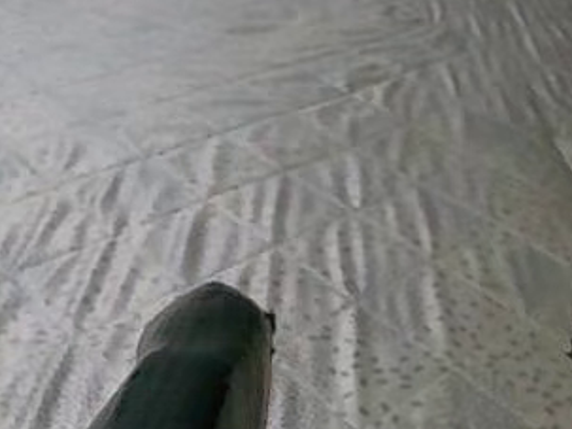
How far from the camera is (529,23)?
1.132m

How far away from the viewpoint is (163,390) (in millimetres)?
71

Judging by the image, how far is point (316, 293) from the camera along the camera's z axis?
633 millimetres

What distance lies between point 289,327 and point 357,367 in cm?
6.5

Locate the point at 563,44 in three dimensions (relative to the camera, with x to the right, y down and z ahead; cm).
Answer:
(39.1, -23.8, 107.7)

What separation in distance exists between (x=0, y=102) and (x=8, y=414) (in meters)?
0.444

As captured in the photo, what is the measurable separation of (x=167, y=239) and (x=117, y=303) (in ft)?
0.290

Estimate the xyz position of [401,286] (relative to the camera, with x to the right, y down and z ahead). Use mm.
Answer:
(98, 62, 647)

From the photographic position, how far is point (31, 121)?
0.839 metres

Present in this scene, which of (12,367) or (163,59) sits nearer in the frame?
(12,367)

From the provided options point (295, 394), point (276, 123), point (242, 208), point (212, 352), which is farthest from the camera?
point (276, 123)

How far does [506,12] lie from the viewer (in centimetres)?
116.2

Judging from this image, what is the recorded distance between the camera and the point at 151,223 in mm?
701

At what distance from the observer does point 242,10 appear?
3.653 ft

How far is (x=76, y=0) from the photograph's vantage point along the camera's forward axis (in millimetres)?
1106

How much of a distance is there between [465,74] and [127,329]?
58.8 centimetres

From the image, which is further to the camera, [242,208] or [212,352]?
[242,208]

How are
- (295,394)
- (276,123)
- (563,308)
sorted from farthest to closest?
1. (276,123)
2. (563,308)
3. (295,394)

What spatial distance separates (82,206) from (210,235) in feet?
0.401

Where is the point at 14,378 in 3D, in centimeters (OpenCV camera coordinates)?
(-18.8, 11.6, 54.8)

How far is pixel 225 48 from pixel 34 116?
0.874ft

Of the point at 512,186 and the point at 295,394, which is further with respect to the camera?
the point at 512,186

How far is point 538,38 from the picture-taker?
3.575ft
